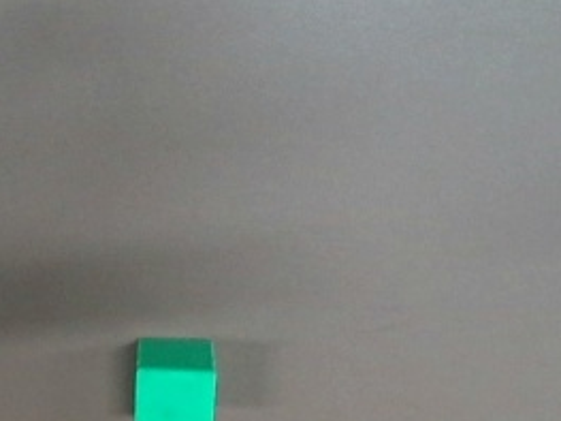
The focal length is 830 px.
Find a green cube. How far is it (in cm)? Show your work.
Pixel: (175, 368)
Opposite edges: (135, 389), (216, 393)
Apparent size = √((216 − 135)² + (393 − 389)²) = 81 px
Physical size ≈ 3.6 cm
Distance = focal length × physical size / apparent size = 830 × 3.6 / 81 = 36.9 cm
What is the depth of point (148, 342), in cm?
38.8
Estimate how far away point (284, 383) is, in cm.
40.1
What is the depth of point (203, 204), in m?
0.37
